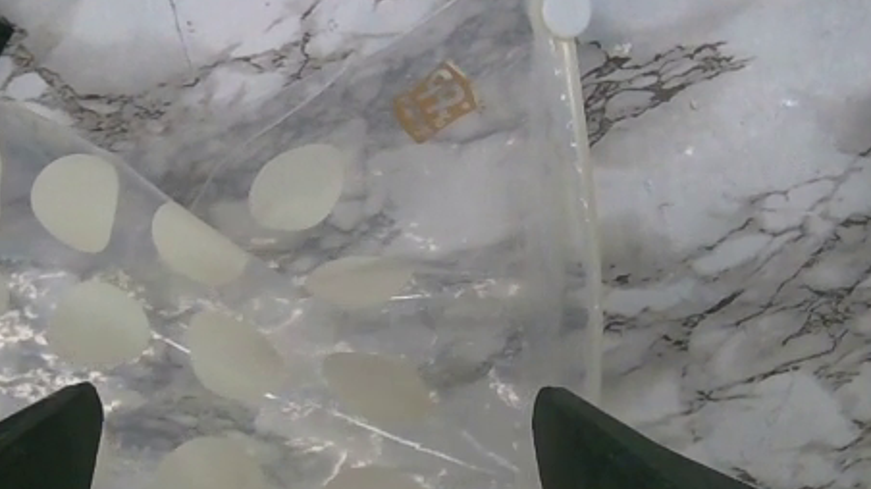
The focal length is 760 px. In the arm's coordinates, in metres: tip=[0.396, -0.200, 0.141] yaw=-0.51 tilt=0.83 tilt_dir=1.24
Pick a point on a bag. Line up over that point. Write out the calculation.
Bag: at (318, 364)
Going straight down, the gripper lands at: (354, 372)
Gap right in the picture ~ -0.010 m
Gap up in the picture ~ 0.001 m
Picture right, in the arm's axes = (cos(yaw), sin(yaw)) = (cos(-0.51), sin(-0.51)) = (0.873, -0.488)
Picture up, in the arm's axes = (-sin(yaw), cos(yaw)) = (0.488, 0.873)
Move = gap right * picture right + gap up * picture up = -0.010 * (0.873, -0.488) + 0.001 * (0.488, 0.873) = (-0.008, 0.006) m
New position = tip + move = (0.396, -0.200) + (-0.008, 0.006) = (0.388, -0.194) m
Length of the move = sqrt((-0.008)**2 + 0.006**2) = 0.010 m
Lined up to begin with (within 0.02 m)? 0.010 < 0.02, so yes
